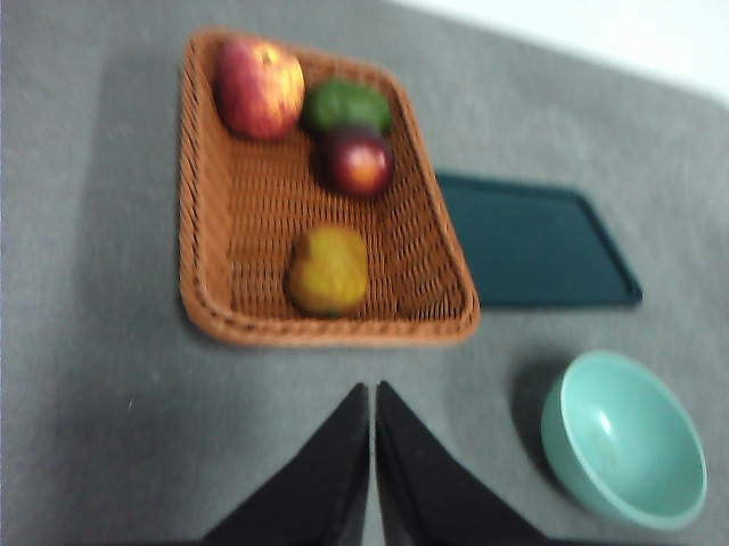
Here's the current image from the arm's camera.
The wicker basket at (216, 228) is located 25.8 centimetres from the end effector's fingertips.
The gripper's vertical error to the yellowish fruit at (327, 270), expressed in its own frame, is 4.5 centimetres down.
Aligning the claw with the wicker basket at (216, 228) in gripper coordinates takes 10.6 centimetres left and 2.3 centimetres down.
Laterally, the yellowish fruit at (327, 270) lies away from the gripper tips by 3.1 centimetres left.
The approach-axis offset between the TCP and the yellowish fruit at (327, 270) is 21.3 centimetres.
